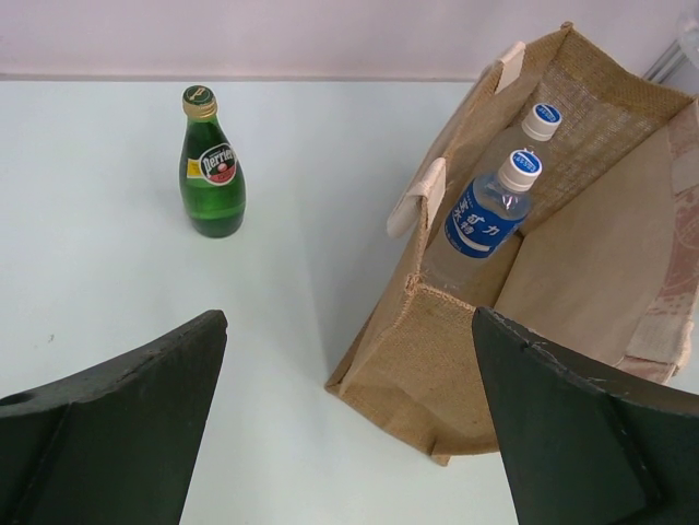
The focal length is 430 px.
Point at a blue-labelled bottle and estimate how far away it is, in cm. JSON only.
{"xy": [494, 205], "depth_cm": 38.2}
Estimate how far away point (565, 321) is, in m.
0.379
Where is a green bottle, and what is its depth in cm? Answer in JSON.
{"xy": [212, 183], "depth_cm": 42.5}
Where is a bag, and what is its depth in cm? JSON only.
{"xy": [595, 272], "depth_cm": 39.6}
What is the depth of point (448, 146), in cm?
30.0
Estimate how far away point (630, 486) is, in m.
0.066
